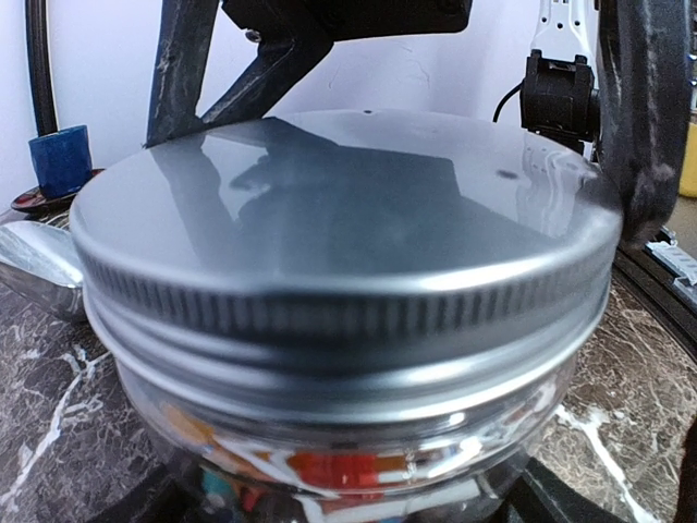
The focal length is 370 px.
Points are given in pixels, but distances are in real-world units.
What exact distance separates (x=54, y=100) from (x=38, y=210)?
0.30 m

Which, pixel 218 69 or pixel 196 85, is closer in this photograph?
pixel 196 85

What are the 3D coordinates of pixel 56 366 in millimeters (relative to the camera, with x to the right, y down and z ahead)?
(-150, 55, 154)

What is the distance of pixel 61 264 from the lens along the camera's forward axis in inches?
6.91

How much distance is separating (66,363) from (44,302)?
0.04m

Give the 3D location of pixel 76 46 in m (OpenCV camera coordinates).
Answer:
(-0.459, -0.379, 0.463)

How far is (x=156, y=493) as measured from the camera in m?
0.06

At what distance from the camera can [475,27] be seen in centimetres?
48.1

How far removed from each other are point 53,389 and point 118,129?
557 mm

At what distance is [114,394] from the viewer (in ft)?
0.47

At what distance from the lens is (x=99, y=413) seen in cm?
13.2

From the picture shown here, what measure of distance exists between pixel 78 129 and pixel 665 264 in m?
0.67

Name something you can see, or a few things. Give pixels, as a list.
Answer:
- small clear round jar [359, 418]
- tiny multicoloured candies [328, 472]

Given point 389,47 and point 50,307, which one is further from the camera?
point 389,47

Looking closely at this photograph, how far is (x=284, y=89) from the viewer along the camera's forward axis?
0.345ft

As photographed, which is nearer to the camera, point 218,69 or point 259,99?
point 259,99

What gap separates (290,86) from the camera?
4.21 inches

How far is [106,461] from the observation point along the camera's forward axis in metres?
0.11
